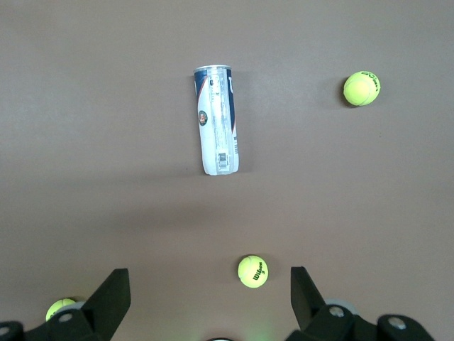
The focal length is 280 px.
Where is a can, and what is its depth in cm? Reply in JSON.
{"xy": [213, 78], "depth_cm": 51.0}
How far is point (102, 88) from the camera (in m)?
0.584
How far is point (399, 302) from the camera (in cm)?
65.9
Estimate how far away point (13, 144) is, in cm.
60.8
